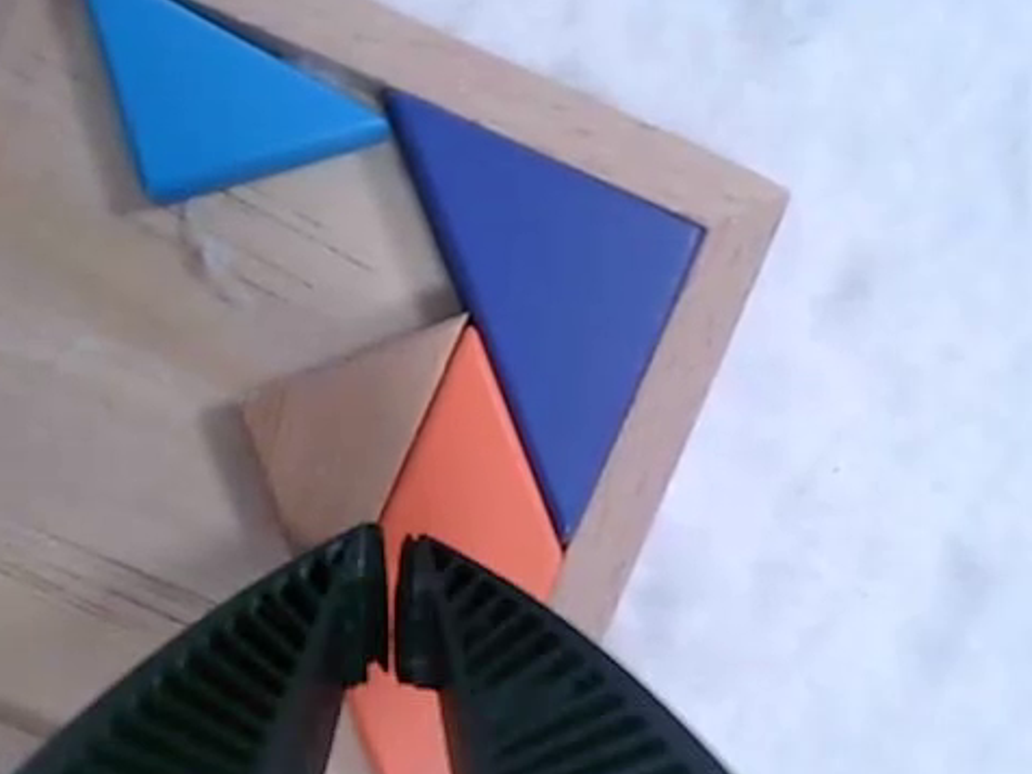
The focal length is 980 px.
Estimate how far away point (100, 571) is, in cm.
14.0
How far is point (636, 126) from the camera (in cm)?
13.8
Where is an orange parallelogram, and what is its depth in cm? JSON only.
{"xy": [465, 475], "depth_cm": 13.6}
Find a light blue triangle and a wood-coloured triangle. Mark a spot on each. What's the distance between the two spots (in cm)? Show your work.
Light blue triangle: at (202, 89), depth ≈ 13.3 cm
Wood-coloured triangle: at (337, 436), depth ≈ 13.4 cm
Gap across the image ≈ 5.0 cm
Depth gap = 13.4 − 13.3 = 0.1 cm
Straight-line distance = √(gap across the image² + depth gap²) = √(5.0² + 0.1²) = 5.0 cm
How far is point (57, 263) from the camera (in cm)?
13.9
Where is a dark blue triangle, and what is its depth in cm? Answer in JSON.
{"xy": [562, 302], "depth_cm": 13.7}
